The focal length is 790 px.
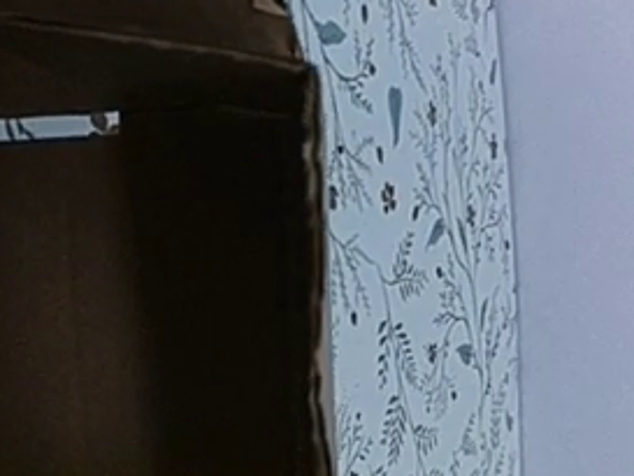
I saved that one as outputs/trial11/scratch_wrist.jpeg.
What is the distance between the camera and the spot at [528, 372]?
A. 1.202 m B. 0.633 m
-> B
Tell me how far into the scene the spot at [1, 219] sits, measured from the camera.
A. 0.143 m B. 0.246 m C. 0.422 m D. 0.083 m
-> A
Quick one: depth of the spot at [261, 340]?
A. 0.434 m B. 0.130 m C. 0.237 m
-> B
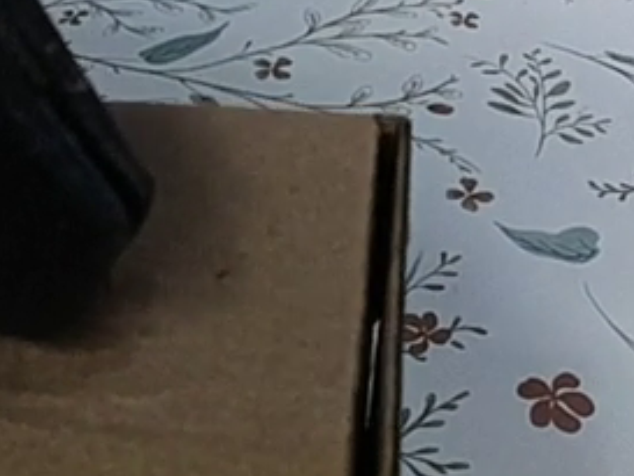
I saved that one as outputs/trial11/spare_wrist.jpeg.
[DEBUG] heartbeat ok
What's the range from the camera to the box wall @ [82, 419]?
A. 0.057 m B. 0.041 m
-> A
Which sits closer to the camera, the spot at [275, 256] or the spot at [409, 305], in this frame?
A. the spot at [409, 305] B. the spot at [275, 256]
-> B
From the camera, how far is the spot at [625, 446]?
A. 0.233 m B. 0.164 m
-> B
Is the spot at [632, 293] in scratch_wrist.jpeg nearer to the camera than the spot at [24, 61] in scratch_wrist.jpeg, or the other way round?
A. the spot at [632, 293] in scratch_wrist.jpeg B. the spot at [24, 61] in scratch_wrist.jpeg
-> B
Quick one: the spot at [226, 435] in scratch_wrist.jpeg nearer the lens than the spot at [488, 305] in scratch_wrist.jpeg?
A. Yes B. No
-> A
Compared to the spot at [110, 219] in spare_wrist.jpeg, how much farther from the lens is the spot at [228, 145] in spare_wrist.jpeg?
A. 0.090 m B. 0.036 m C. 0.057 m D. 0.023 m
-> D
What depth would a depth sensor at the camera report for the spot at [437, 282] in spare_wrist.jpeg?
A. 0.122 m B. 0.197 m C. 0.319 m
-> B
